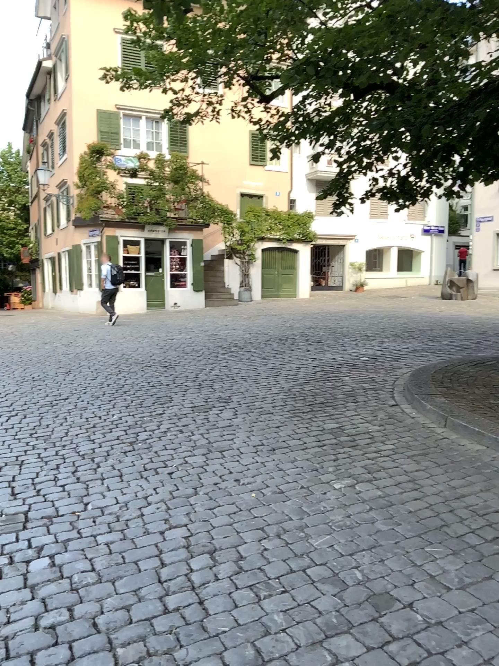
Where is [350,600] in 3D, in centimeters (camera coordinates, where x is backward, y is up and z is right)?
(-241, -117, 44)

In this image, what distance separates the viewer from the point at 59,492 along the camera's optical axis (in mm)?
3652

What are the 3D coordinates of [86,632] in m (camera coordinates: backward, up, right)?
(-2.24, -1.22, -0.67)

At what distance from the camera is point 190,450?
14.5ft

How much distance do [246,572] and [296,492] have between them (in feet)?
3.23

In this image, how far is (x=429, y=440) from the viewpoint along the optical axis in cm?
449

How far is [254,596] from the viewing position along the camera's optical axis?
2.44 m

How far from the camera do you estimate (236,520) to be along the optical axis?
3168 millimetres

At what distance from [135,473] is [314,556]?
1.65 metres

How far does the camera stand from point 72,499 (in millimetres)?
3521

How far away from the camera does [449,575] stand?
8.52 ft

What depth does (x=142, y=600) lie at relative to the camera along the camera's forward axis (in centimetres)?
244

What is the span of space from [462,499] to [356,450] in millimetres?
1039

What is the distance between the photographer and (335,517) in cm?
318

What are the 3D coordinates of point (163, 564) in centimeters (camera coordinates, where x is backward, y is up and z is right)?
(-272, -115, -43)
